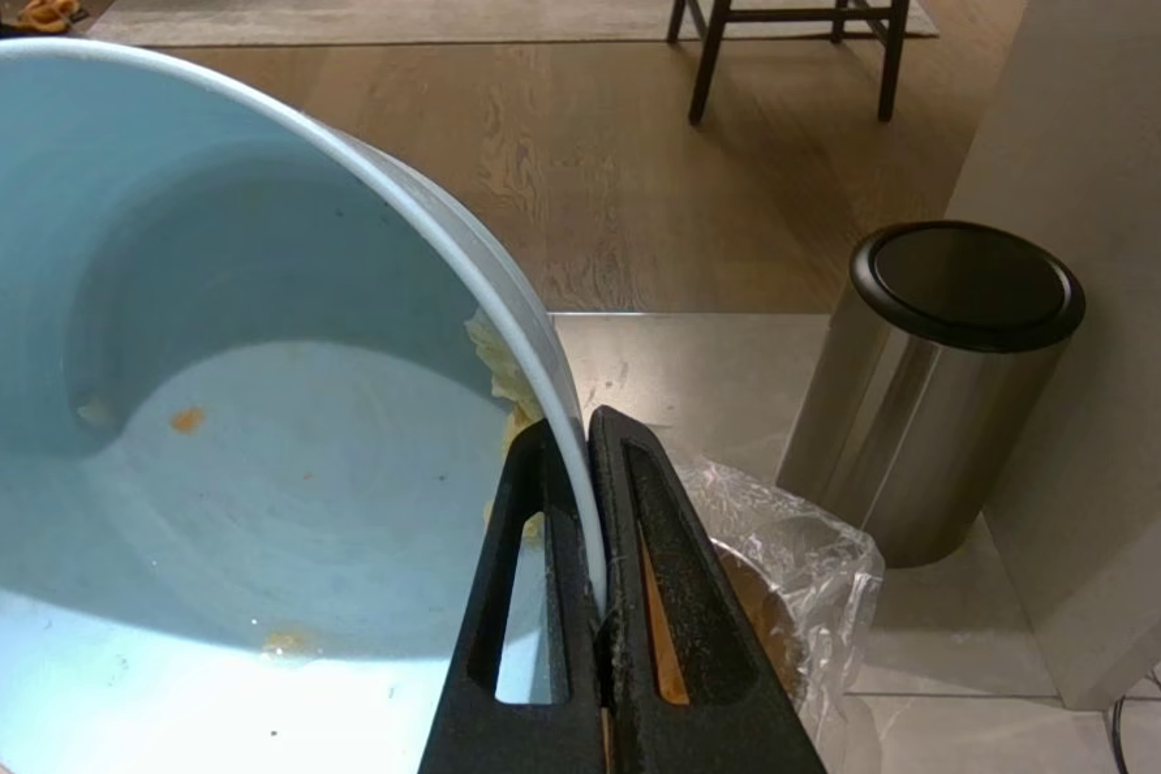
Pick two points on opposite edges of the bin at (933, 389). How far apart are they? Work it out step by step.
Physical size ≈ 20.1 cm
Opposite edges: (827, 333), (1017, 435)
Size in pixels = sqrt((1017 - 827)^2 + (435 - 333)^2) = 216 px
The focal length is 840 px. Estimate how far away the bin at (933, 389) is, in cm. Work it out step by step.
Depth = focal length * physical size / size in pixels = 840 * 20.1 / 216 = 78.2 cm
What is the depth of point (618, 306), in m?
1.266
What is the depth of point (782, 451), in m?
1.047
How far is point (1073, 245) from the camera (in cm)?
80.0
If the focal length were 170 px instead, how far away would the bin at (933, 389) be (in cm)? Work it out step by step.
Depth = focal length * physical size / size in pixels = 170 * 20.1 / 216 = 15.8 cm
